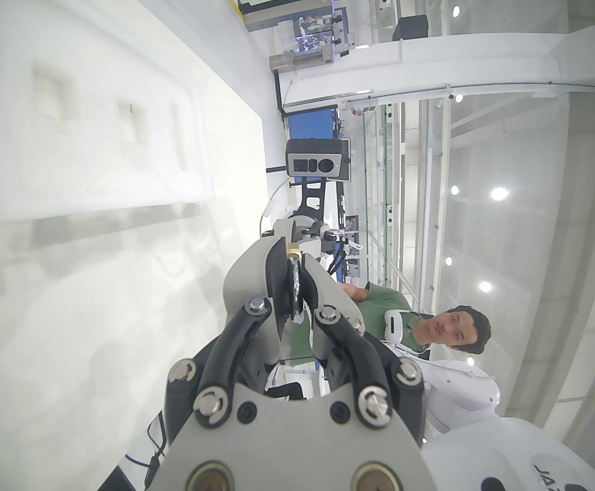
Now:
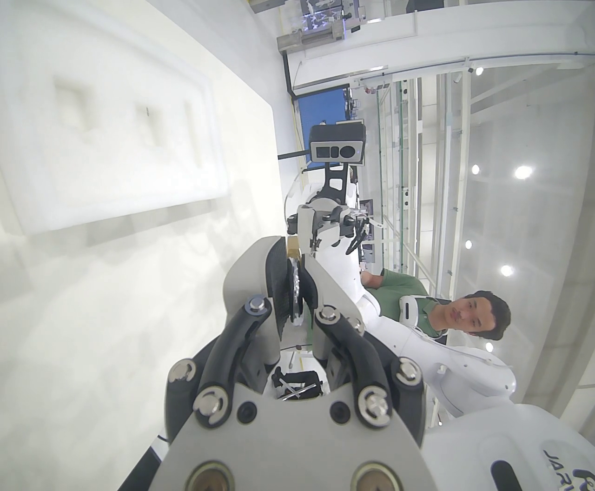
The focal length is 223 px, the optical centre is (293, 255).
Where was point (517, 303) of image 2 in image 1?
[496, 318]
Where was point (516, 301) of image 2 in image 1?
[495, 316]
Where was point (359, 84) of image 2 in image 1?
[347, 106]
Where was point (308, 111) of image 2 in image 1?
[297, 129]
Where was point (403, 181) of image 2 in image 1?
[387, 198]
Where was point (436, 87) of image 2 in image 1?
[418, 112]
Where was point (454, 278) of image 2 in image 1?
[436, 293]
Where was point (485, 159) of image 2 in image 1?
[464, 181]
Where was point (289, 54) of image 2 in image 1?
[280, 73]
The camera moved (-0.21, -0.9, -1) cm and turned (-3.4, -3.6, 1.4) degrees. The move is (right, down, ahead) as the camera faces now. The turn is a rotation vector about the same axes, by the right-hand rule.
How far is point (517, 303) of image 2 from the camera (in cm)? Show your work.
Same point in image 1: (496, 318)
Lens distortion: too large to triangulate
Estimated depth ≈ 311.7 cm
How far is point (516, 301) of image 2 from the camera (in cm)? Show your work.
Same point in image 1: (495, 316)
Lens distortion: too large to triangulate
Estimated depth ≈ 312.7 cm
